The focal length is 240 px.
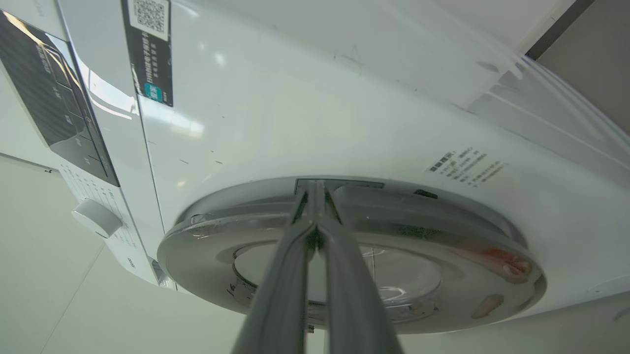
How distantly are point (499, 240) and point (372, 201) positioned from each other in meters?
0.110

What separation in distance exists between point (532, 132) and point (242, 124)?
211 millimetres

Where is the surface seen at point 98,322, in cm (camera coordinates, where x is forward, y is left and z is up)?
(80.6, 74.5, -51.4)

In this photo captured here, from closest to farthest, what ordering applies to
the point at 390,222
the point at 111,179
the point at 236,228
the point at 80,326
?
the point at 390,222
the point at 236,228
the point at 111,179
the point at 80,326

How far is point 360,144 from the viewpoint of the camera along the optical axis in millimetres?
171

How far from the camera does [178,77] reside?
0.151 m

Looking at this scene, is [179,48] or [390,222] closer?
[179,48]

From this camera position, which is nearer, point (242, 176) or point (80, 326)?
point (242, 176)

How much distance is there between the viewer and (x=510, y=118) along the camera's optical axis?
17.1 cm

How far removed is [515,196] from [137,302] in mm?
1155

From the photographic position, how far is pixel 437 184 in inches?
7.64

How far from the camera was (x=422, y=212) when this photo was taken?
0.179 m

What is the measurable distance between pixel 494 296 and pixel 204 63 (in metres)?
0.357

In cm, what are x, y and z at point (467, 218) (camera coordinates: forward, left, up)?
(19.4, -12.5, -3.5)

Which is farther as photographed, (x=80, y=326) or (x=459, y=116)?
(x=80, y=326)

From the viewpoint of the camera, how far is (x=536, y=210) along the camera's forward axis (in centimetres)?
21.2

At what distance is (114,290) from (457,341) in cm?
115.6

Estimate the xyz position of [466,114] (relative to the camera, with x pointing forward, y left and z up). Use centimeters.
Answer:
(15.5, -9.9, 3.9)

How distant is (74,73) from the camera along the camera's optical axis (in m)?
0.168

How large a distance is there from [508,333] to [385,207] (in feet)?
2.058

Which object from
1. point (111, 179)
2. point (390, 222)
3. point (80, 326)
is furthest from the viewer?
point (80, 326)

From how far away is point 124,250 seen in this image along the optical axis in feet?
1.286

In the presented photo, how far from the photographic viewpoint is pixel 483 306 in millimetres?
292
